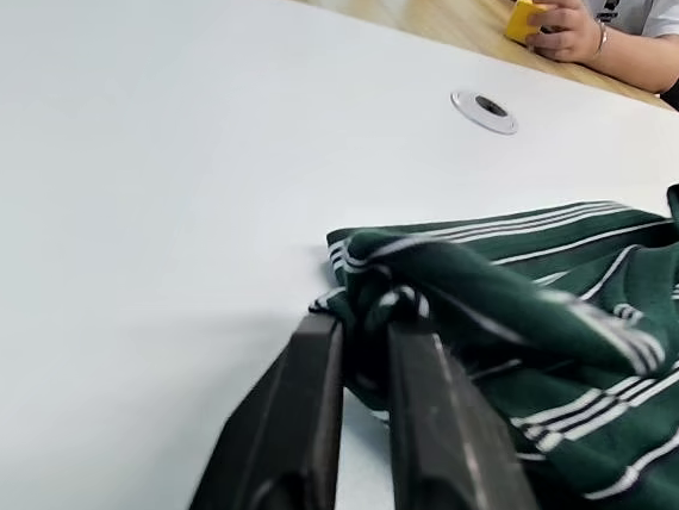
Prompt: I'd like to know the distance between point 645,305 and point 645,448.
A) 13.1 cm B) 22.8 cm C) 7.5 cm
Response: C

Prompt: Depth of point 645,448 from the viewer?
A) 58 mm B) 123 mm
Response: B

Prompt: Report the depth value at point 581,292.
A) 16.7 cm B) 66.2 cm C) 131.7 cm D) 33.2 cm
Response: A

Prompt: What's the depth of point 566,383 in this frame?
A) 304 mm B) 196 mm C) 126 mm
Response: C

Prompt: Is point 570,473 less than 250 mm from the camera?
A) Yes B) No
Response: A

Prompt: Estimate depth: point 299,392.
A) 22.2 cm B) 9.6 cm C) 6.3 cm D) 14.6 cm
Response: C

